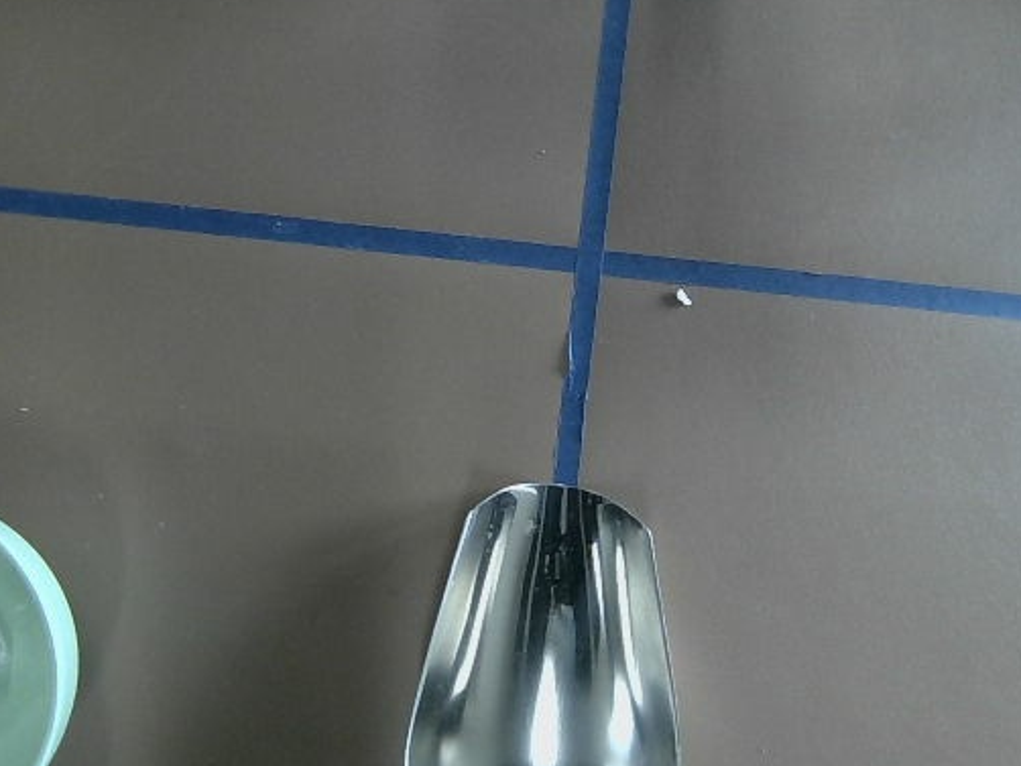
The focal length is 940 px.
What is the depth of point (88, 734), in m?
0.372
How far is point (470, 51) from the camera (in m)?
0.377
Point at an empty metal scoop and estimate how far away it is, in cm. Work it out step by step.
Position in the image: (546, 726)
Edge pixels: (424, 671), (676, 728)
Size in the image = √((676 - 424)² + (728 - 671)²) = 258 px
True size ≈ 9.9 cm
Distance from the camera = focal length × true size / size in the image = 940 × 9.9 / 258 = 36.1 cm
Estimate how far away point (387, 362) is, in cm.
37.5
